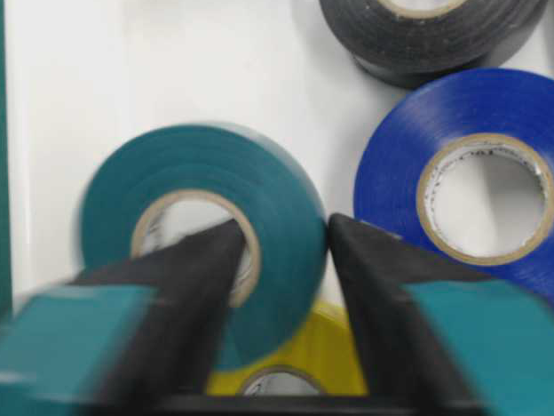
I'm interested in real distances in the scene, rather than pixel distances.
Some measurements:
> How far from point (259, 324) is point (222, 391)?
2.6 in.
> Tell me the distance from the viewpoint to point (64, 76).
8.8 in.
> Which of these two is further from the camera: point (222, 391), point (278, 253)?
Point (222, 391).
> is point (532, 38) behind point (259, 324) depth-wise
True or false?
True.
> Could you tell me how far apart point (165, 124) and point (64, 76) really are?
1.9 in.
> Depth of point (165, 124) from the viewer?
8.4 in.
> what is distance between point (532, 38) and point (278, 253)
4.2 in.
